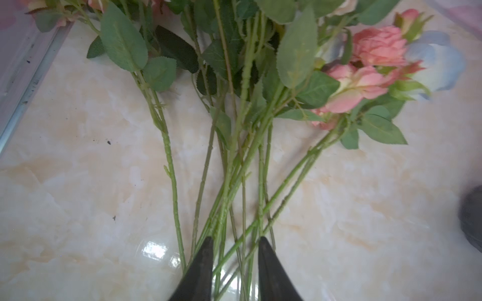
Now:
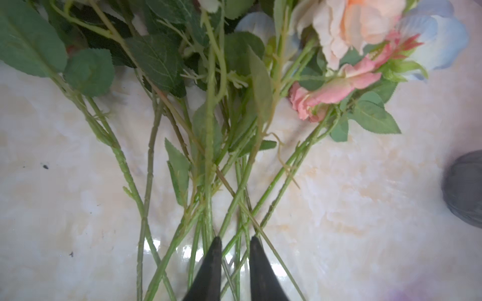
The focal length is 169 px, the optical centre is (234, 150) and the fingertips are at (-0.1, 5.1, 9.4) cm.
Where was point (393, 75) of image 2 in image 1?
[399, 94]
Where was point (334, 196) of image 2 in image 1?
[346, 206]
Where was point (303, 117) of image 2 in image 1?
[316, 123]
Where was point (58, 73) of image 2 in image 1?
[139, 70]
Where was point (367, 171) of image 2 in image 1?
[380, 187]
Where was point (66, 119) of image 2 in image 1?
[130, 107]
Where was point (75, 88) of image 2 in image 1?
[148, 82]
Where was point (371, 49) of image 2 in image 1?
[380, 70]
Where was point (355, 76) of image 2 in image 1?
[364, 86]
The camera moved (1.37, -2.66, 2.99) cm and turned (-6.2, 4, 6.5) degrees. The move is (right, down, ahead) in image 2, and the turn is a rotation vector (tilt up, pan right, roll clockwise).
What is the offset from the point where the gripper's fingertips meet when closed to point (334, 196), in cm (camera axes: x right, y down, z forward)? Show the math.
Same point in image 1: (346, 206)
Lens distortion: small
Without the rotation = (346, 206) rotated by (6.2, -4, -6.5) degrees = (331, 173)
Shift in y = 173 - 196 = -23 px
Pixels from centre = 173 - 150 = 23 px
Depth = (focal length * move down - pixels from centre * move ahead) / shift = (169 * (-2.66) - 23 * 2.99) / (-23) = (-449.54 - 68.77) / (-23) = -518.31 / (-23) = 22.5 cm
Right of the camera ≈ 13.4 cm
Down from the camera ≈ 5.8 cm
From the fingertips = (right, down, depth) - fingertips = (13.4, 5.8, 22.5) - (-0.1, 5.1, 9.4) = (13.5, 0.7, 13.1) cm
Would closing now pinch that exact spot? no
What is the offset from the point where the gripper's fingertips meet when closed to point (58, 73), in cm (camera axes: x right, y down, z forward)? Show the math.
Same point in image 1: (139, 70)
Lens distortion: small
Without the rotation = (139, 70) rotated by (6.2, -4, -6.5) degrees = (106, 55)
Shift in x = 106 - 58 = 48 px
Pixels from centre = 106 - 234 = -128 px
Depth = (focal length * move right - pixels from centre * move ahead) / shift = (169 * 1.37 - (-128) * 2.99) / 48 = (231.53 - (-382.72)) / 48 = 614.25 / 48 = 12.8 cm
Right of the camera ≈ -13.4 cm
Down from the camera ≈ -5.5 cm
From the fingertips = (right, down, depth) - fingertips = (-13.4, -5.5, 12.8) - (-0.1, 5.1, 9.4) = (-13.3, -10.6, 3.4) cm
Would closing now pinch that exact spot? no
